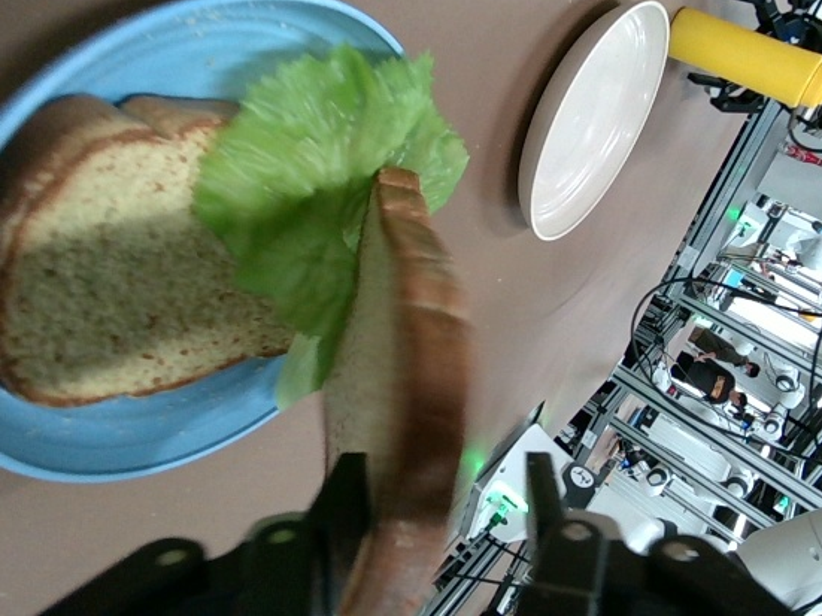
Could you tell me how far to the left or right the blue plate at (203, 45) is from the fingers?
left by 7.9 cm
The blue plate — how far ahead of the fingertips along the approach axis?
3.1 cm
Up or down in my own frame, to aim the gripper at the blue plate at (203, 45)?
up
